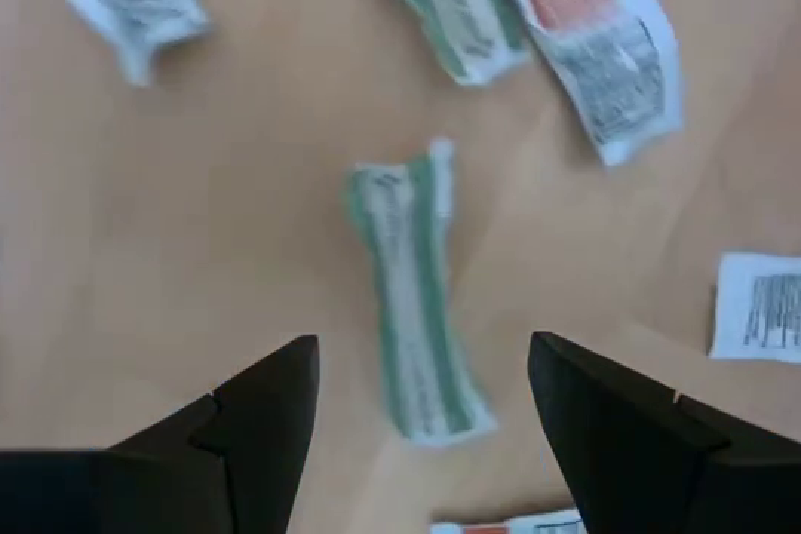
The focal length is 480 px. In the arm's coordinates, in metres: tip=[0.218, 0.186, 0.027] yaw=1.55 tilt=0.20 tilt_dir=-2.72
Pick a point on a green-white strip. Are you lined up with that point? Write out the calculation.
Green-white strip: at (410, 297)
Where the gripper would land: (421, 315)
Error right in the picture ≈ -0.003 m
Error up in the picture ≈ 0.005 m
Picture right, in the arm's axes = (cos(yaw), sin(yaw)) = (cos(1.55), sin(1.55)) = (0.021, 1.000)
Picture up, in the arm's axes = (-sin(yaw), cos(yaw)) = (-1.000, 0.021)
Move = error right × picture right + error up × picture up = -0.003 × (0.021, 1.000) + 0.005 × (-1.000, 0.021) = (-0.005, -0.003) m
Target = tip + move = (0.218, 0.186) + (-0.005, -0.003) = (0.213, 0.183) m
Distance to move = √((-0.005)² + (-0.003)²) = 0.006 m
Lined up (within 0.02 m)? 0.006 < 0.02, so yes
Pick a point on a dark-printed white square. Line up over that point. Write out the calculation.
Dark-printed white square: at (782, 303)
Where the gripper would land: (421, 315)
Error right in the picture ≈ 0.100 m
Error up in the picture ≈ 0.004 m
Picture right, in the arm's axes = (cos(yaw), sin(yaw)) = (cos(1.55), sin(1.55)) = (0.021, 1.000)
Picture up, in the arm's axes = (-sin(yaw), cos(yaw)) = (-1.000, 0.021)
Move = error right × picture right + error up × picture up = 0.100 × (0.021, 1.000) + 0.004 × (-1.000, 0.021) = (-0.002, 0.100) m
Target = tip + move = (0.218, 0.186) + (-0.002, 0.100) = (0.216, 0.286) m
Distance to move = √((-0.002)² + 0.100²) = 0.100 m
Lined up already (within 0.02 m)? 0.100 ≥ 0.02, so no
